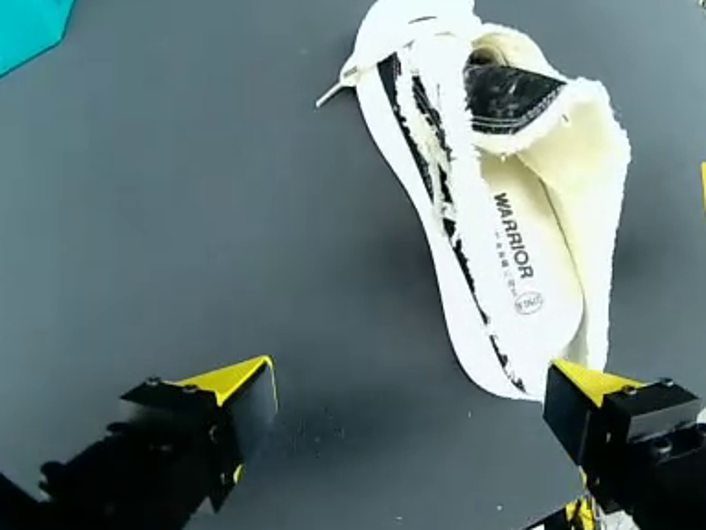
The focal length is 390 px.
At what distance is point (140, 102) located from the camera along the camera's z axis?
22.7 centimetres

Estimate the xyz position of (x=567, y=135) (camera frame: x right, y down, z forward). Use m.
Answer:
(0.092, -0.056, 0.143)

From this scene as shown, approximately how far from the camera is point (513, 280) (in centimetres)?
19.4

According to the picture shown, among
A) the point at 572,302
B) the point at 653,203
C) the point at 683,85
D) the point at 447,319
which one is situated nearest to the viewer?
the point at 572,302

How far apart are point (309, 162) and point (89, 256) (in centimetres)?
15.7

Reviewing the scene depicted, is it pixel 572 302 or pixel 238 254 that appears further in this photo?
pixel 238 254

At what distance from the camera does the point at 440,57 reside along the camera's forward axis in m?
0.149

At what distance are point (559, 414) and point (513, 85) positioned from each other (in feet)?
0.393

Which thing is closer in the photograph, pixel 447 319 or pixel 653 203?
pixel 447 319

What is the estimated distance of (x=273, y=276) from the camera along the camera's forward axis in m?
0.213

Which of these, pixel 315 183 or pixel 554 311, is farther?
pixel 315 183

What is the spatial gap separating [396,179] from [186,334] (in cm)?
15.3

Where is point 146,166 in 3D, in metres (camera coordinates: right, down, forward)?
(-0.136, -0.059, 0.220)

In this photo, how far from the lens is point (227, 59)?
23.6 centimetres

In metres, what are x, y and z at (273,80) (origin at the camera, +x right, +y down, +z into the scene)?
(-0.057, -0.120, 0.234)

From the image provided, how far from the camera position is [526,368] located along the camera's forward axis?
0.161 m

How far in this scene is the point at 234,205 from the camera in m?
0.219

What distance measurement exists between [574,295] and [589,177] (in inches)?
2.66

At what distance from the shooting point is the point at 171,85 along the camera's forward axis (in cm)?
23.1

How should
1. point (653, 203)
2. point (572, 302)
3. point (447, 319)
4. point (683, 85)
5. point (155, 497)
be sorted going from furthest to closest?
point (683, 85)
point (653, 203)
point (447, 319)
point (572, 302)
point (155, 497)

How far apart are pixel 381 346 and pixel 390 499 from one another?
92 millimetres

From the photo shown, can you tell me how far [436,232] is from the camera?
0.205m

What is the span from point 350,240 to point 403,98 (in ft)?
0.273
